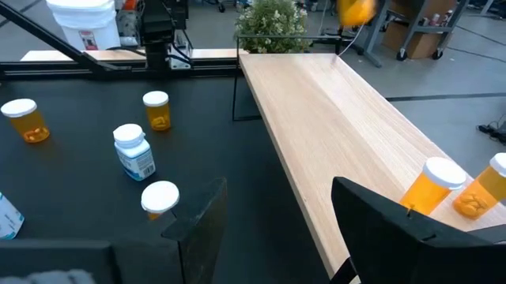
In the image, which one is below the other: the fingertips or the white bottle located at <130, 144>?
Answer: the fingertips
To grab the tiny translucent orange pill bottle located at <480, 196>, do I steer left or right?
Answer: right
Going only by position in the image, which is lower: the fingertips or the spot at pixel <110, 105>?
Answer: the fingertips
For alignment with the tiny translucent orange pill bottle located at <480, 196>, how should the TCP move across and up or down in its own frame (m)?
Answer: right by 0.179, then down by 0.062
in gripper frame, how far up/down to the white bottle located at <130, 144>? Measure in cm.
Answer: down by 7.8
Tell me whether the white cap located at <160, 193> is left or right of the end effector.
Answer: left
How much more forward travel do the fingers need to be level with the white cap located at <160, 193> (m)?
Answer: 0.179
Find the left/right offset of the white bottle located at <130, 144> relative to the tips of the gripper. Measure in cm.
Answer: left by 19.1
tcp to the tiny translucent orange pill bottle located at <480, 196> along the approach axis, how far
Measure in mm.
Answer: 88
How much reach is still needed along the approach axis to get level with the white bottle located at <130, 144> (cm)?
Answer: 25.1
